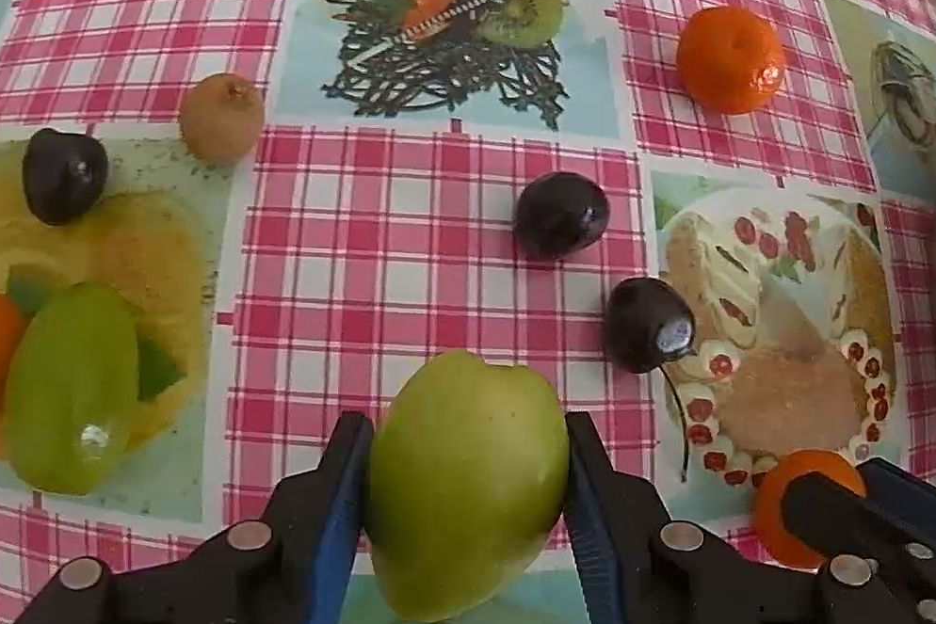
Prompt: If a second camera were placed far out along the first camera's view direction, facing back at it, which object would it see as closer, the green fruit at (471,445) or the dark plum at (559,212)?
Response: the dark plum

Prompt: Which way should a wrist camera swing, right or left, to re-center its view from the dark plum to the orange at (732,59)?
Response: right

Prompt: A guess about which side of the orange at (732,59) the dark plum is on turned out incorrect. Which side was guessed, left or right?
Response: right

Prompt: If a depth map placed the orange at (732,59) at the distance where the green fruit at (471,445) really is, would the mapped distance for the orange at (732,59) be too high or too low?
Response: too low

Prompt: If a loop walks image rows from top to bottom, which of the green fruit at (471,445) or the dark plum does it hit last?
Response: the green fruit

